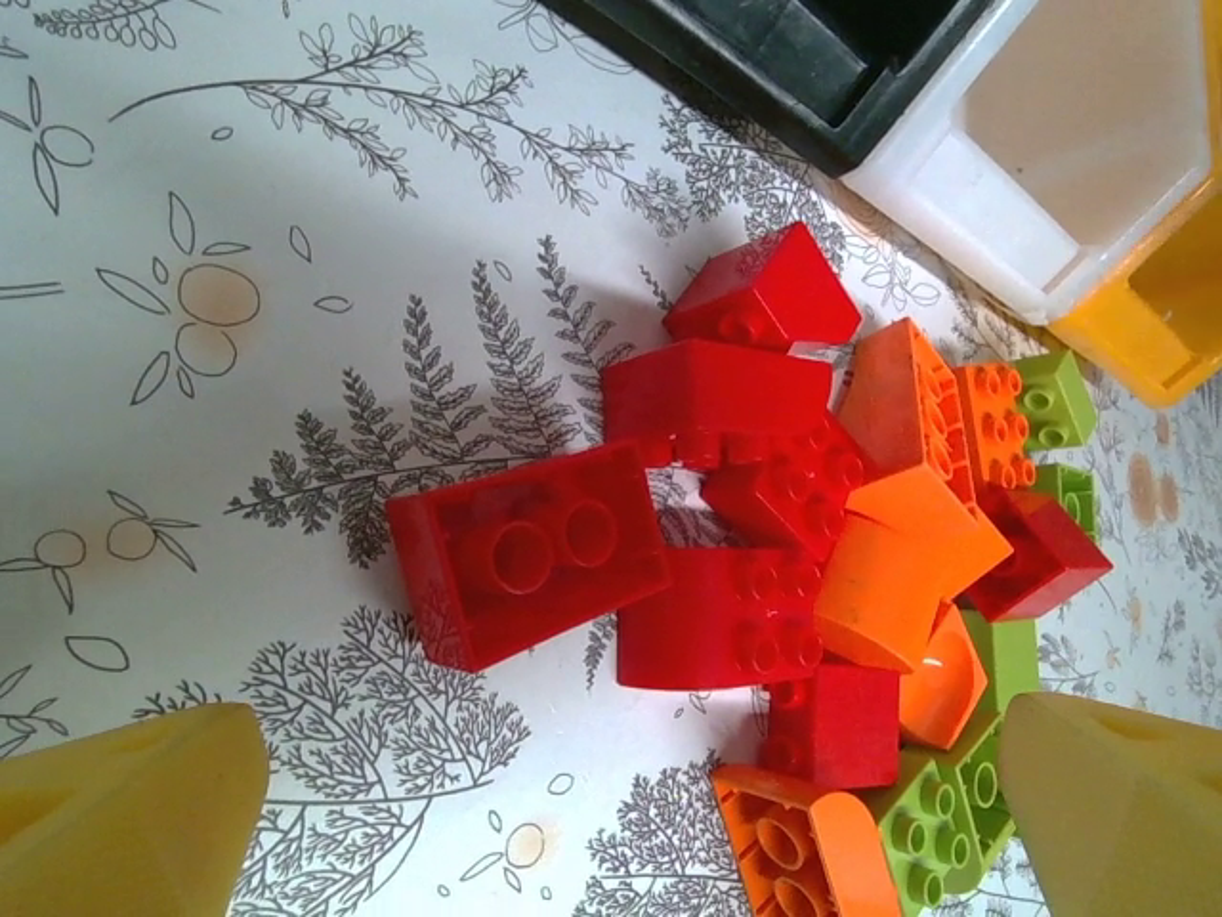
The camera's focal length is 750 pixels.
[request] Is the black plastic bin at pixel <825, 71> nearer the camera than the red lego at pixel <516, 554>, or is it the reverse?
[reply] The red lego
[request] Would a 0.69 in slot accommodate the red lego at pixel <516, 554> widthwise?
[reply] Nope
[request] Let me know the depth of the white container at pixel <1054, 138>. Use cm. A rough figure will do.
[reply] Around 27 cm
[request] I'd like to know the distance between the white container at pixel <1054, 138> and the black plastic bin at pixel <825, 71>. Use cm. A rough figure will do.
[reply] Around 14 cm
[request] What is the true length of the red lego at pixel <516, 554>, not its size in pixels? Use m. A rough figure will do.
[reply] Around 0.05 m
